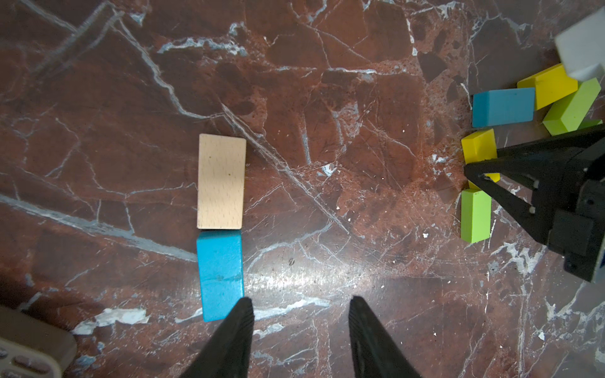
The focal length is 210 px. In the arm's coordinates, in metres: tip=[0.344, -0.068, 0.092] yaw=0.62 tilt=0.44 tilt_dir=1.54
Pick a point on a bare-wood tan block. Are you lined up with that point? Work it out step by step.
Bare-wood tan block: at (221, 171)
Spot straight below the gripper: (274, 241)
Gap right in the picture: about -0.037 m
Gap up in the picture: about 0.056 m
Picture right, in the arm's axes = (cos(yaw), sin(yaw)) = (cos(0.62), sin(0.62)) = (0.814, 0.581)
Picture up, in the arm's axes = (-sin(yaw), cos(yaw)) = (-0.581, 0.814)
Move = gap right * picture right + gap up * picture up = -0.037 * (0.814, 0.581) + 0.056 * (-0.581, 0.814) = (-0.063, 0.024) m
Target = tip + move = (0.344, -0.068) + (-0.063, 0.024) = (0.281, -0.044) m
Length of the move = sqrt((-0.063)^2 + 0.024^2) = 0.067 m
Lined up (within 0.02 m)? 0.067 >= 0.02, so no
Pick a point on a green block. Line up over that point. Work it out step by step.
Green block: at (475, 219)
Spot straight below the gripper: (274, 241)
Gap right in the picture: about 0.199 m
Gap up in the picture: about 0.007 m
Picture right, in the arm's axes = (cos(yaw), sin(yaw)) = (cos(0.62), sin(0.62)) = (0.814, 0.581)
Picture up, in the arm's axes = (-sin(yaw), cos(yaw)) = (-0.581, 0.814)
Move = gap right * picture right + gap up * picture up = 0.199 * (0.814, 0.581) + 0.007 * (-0.581, 0.814) = (0.158, 0.121) m
Target = tip + move = (0.344, -0.068) + (0.158, 0.121) = (0.502, 0.053) m
Length of the move = sqrt(0.158^2 + 0.121^2) = 0.199 m
Lined up before moving (within 0.02 m)? 0.199 >= 0.02, so no
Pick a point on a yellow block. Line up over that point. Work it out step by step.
Yellow block: at (551, 82)
Spot straight below the gripper: (274, 241)
Gap right in the picture: about 0.274 m
Gap up in the picture: about 0.134 m
Picture right, in the arm's axes = (cos(yaw), sin(yaw)) = (cos(0.62), sin(0.62)) = (0.814, 0.581)
Picture up, in the arm's axes = (-sin(yaw), cos(yaw)) = (-0.581, 0.814)
Move = gap right * picture right + gap up * picture up = 0.274 * (0.814, 0.581) + 0.134 * (-0.581, 0.814) = (0.145, 0.268) m
Target = tip + move = (0.344, -0.068) + (0.145, 0.268) = (0.489, 0.200) m
Length of the move = sqrt(0.145^2 + 0.268^2) = 0.305 m
Lined up before moving (within 0.02 m)? 0.305 >= 0.02, so no
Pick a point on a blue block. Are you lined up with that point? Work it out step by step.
Blue block: at (503, 106)
Spot straight below the gripper: (274, 241)
Gap right in the picture: about 0.212 m
Gap up in the picture: about 0.108 m
Picture right, in the arm's axes = (cos(yaw), sin(yaw)) = (cos(0.62), sin(0.62)) = (0.814, 0.581)
Picture up, in the arm's axes = (-sin(yaw), cos(yaw)) = (-0.581, 0.814)
Move = gap right * picture right + gap up * picture up = 0.212 * (0.814, 0.581) + 0.108 * (-0.581, 0.814) = (0.110, 0.211) m
Target = tip + move = (0.344, -0.068) + (0.110, 0.211) = (0.454, 0.143) m
Length of the move = sqrt(0.110^2 + 0.211^2) = 0.238 m
Lined up (within 0.02 m)? 0.238 >= 0.02, so no
